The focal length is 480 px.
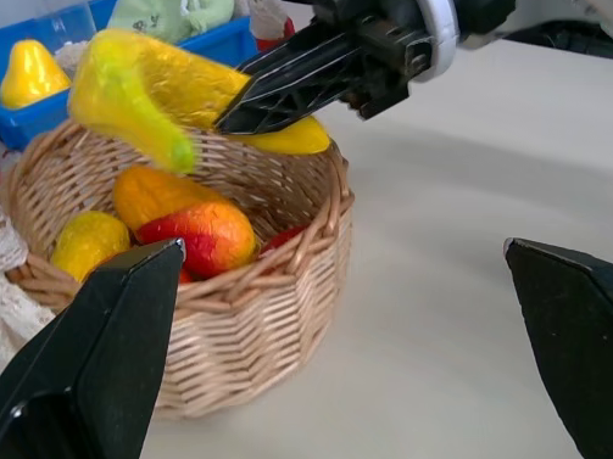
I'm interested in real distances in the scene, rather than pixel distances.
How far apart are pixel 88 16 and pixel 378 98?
1.602 ft

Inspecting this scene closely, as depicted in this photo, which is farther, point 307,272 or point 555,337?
point 307,272

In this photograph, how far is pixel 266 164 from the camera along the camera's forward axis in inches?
13.54

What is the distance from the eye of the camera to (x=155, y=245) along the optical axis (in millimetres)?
95

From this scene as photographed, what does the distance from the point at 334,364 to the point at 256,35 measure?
0.646 feet

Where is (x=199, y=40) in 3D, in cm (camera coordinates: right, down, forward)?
(-12.0, -21.1, 53.5)

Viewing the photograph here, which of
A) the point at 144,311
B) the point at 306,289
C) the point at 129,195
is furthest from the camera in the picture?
the point at 129,195

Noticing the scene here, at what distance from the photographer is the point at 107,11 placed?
0.651 m

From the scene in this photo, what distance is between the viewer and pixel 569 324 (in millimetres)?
80

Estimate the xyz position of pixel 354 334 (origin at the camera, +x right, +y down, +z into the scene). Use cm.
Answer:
(3.0, 6.6, 30.4)

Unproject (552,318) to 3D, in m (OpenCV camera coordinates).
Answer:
(0.044, 0.016, 0.085)

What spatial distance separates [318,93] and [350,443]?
0.586ft

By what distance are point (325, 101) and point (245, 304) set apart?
97 millimetres

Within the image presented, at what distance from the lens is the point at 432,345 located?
0.295m

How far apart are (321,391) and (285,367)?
2.6cm

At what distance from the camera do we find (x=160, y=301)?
0.087 meters

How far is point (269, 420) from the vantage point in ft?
0.865

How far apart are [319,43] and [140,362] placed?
16.9cm

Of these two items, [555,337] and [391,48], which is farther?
[391,48]

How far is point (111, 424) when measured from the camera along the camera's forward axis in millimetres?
66

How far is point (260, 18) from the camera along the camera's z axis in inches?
10.05

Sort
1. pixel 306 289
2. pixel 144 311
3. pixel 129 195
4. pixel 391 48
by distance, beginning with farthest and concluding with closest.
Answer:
pixel 129 195 → pixel 306 289 → pixel 391 48 → pixel 144 311

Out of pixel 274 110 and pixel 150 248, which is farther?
pixel 274 110
